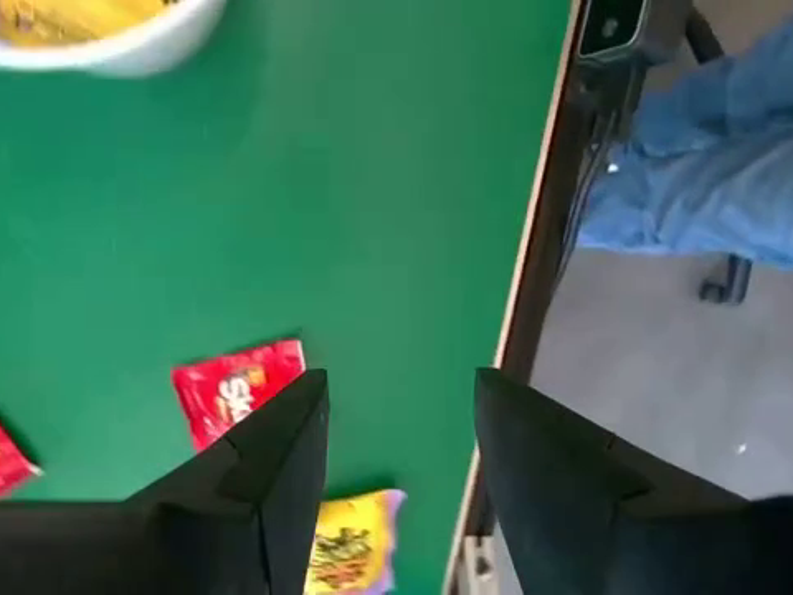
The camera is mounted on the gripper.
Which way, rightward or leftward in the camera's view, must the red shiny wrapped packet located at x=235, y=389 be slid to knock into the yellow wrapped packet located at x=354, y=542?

Rightward.

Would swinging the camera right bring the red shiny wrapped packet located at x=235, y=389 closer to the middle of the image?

No.

